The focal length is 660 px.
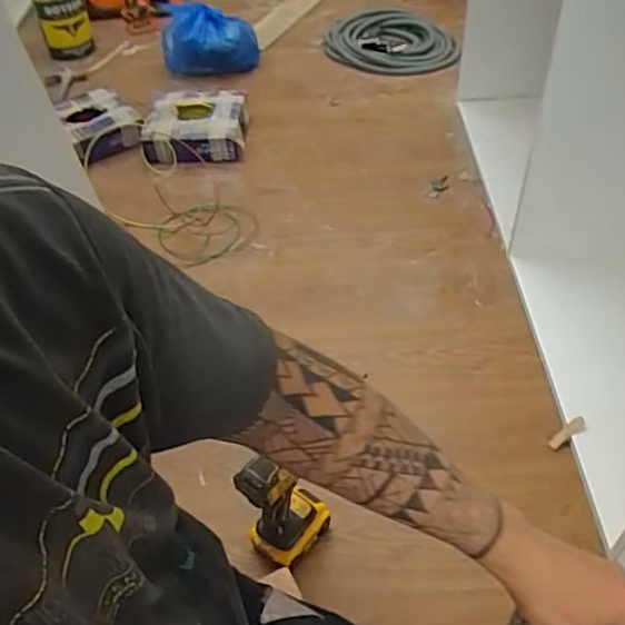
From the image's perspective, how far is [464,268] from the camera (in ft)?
4.62

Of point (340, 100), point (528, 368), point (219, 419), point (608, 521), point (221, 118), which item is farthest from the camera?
point (340, 100)

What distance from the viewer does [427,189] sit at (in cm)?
158.6

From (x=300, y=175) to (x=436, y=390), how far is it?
2.451 ft

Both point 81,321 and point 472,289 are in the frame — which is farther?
point 472,289

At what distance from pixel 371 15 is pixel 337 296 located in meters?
1.12

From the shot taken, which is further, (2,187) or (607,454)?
(607,454)

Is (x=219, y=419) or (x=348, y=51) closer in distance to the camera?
(x=219, y=419)

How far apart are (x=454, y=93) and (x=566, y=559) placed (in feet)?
5.47

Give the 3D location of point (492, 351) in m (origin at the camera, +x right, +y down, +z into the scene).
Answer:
(0.346, 0.076, 1.269)

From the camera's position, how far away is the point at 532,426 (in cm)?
115.2

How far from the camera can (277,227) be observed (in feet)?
5.08

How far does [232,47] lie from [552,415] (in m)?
1.36

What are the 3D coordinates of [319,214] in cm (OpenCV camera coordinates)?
(1.7, -23.2, 155.5)

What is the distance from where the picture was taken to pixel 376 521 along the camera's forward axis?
1038 mm

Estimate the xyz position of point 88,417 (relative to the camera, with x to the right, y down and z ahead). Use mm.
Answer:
(-96, 45, 282)

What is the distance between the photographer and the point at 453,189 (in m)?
1.59

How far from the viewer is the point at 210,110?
5.538 ft

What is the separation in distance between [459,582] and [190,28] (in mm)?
1588

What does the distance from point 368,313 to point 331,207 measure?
33.1 centimetres

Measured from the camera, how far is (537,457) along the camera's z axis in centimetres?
112.8

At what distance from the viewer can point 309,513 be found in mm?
980

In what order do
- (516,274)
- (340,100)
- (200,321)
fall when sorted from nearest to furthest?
1. (200,321)
2. (516,274)
3. (340,100)
